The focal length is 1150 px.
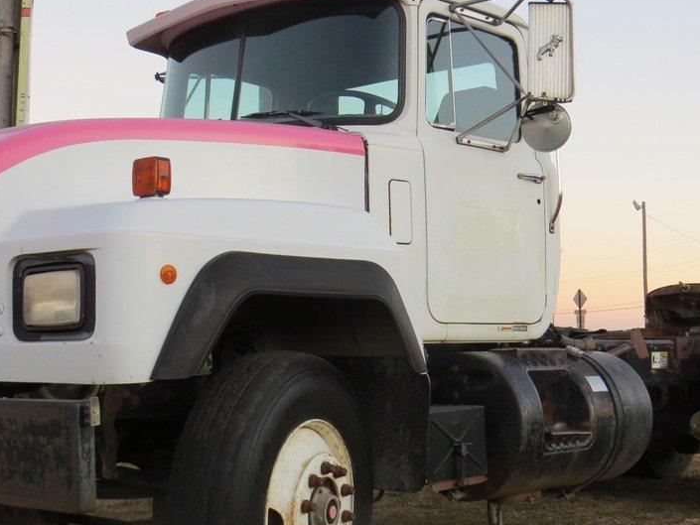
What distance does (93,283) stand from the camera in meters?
3.53

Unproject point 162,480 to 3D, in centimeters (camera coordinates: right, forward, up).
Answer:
(-73, 443, -84)

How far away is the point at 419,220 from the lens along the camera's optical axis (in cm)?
508

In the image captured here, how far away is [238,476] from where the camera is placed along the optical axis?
3.73 m

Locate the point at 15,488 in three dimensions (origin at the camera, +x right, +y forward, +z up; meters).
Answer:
(-1.04, 3.55, -0.70)

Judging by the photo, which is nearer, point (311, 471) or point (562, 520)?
point (311, 471)

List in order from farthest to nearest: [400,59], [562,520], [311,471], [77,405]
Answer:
[562,520] → [400,59] → [311,471] → [77,405]

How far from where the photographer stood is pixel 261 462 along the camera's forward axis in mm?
3798

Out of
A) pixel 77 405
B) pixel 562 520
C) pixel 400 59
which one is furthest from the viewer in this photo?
pixel 562 520

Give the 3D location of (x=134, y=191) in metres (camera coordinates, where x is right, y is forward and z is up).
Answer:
(-0.74, 3.95, 0.25)

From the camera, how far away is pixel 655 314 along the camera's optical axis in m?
10.4

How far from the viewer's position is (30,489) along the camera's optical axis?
351 cm

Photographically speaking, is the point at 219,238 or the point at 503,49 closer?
the point at 219,238

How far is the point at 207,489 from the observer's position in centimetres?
370

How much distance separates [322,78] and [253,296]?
52.3 inches

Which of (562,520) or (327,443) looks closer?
(327,443)

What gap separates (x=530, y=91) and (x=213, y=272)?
1823mm

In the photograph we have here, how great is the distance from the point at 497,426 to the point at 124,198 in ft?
6.64

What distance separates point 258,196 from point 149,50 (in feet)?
6.23

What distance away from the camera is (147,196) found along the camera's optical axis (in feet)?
12.9

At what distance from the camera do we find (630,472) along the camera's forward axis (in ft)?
30.5

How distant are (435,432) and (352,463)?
65 centimetres

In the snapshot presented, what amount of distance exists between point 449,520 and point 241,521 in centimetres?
341
